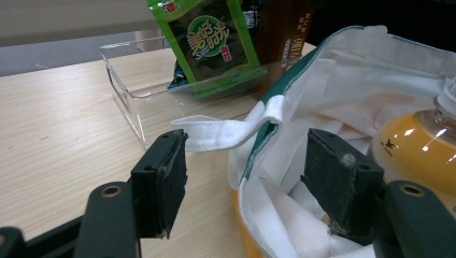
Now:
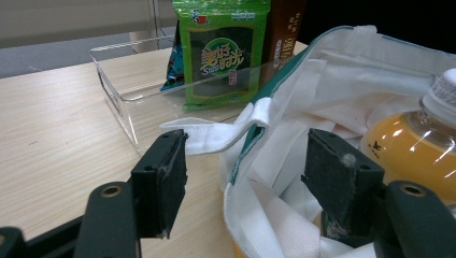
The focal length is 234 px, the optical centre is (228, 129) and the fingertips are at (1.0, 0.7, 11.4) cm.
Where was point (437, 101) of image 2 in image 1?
[453, 100]
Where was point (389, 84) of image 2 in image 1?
[399, 84]
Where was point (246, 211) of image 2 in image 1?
[258, 207]
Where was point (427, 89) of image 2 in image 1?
[439, 90]
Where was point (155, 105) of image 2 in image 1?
[163, 103]
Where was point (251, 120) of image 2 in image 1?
[264, 117]
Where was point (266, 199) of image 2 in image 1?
[275, 196]
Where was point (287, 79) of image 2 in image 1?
[299, 77]
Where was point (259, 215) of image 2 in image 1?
[270, 211]
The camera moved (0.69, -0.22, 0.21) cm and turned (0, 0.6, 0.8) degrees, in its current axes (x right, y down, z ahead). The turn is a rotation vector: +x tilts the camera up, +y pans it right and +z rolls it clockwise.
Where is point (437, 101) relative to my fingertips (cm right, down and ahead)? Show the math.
Match in image 1: (453, 100)
Lens distortion: small
Corrected for the turn = (453, 100) rotated by (0, -0.6, -0.8) degrees = (448, 97)
Shift in x = 448 - 437 = 11 px
Pixels from centre = 448 - 228 = 220 px
Depth = (focal length * move right - pixels from centre * move ahead) / shift = (234 * 0.69 - 220 * 0.21) / 11 = (161.46 - 46.2) / 11 = 115.26 / 11 = 10.5 cm
Right of the camera = (x - centre x) * depth / focal length = (437 - 228) * 10.5 / 234 = 9.4 cm
Down from the camera = (y - centre y) * depth / focal length = (101 - 129) * 10.5 / 234 = -1.3 cm
From the fingertips = (right, down, depth) - fingertips = (9.4, -1.3, 10.5) - (1.0, 0.7, 11.4) = (8.4, -2.0, -0.9) cm
Would the fingertips close on that exact spot? no
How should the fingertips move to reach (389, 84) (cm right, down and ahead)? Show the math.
Match in image 1: (399, 84)
Lens distortion: small
Corrected for the turn = (399, 84) rotated by (0, -0.6, -0.8) degrees = (395, 82)
Shift in x = 395 - 389 = 6 px, too small to triangulate
Depth by eye ~ 26.7 cm
Right of the camera ~ 18.6 cm
Down from the camera ~ -5.2 cm
From the fingertips = (right, down, depth) - fingertips = (18.6, -5.2, 26.7) - (1.0, 0.7, 11.4) = (17.6, -5.9, 15.3) cm
Would the fingertips close on that exact spot? no
